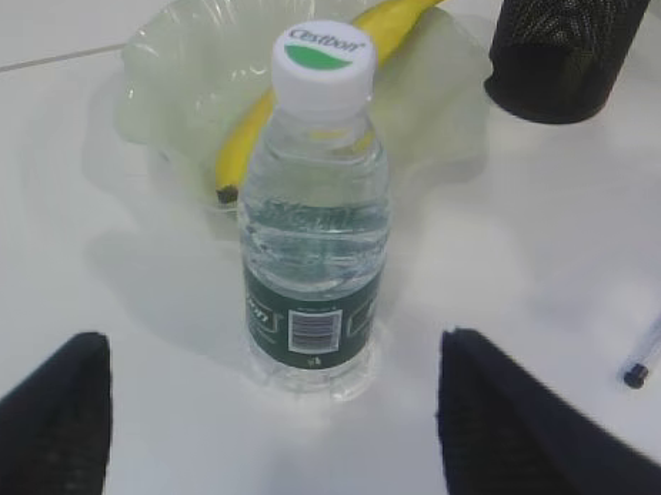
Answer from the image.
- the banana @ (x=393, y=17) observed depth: 43.0 centimeters
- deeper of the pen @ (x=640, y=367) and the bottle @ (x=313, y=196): the pen
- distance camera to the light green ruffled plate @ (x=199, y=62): 45.5 centimeters
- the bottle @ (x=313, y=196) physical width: 5.6 centimeters
